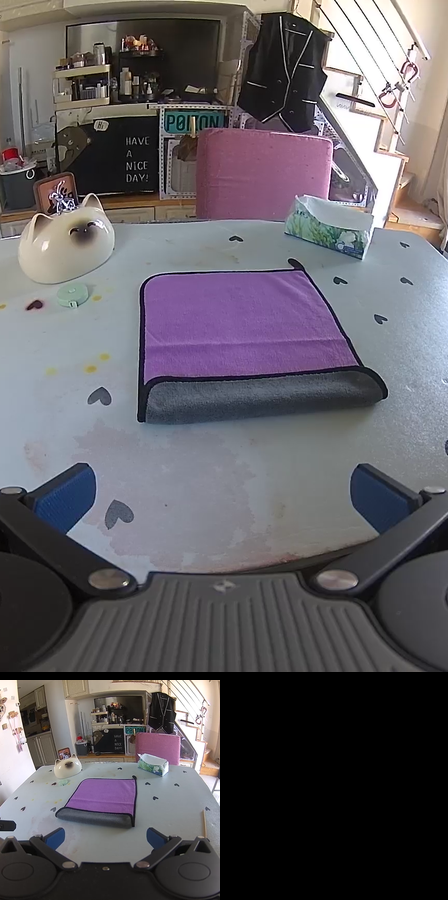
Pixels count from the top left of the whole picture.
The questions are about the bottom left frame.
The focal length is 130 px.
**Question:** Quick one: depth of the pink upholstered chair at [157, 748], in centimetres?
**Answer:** The pink upholstered chair at [157, 748] appears at a camera distance of 178.9 cm.

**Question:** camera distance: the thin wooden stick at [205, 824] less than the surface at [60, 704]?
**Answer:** Yes

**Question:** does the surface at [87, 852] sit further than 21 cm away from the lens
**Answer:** Yes

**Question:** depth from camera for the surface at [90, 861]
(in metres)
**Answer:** The camera sees the surface at [90, 861] at a depth of 0.311 m.

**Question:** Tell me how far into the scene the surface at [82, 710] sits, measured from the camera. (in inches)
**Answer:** The surface at [82, 710] is at a depth of 88.0 in.

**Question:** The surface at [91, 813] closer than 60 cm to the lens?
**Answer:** Yes

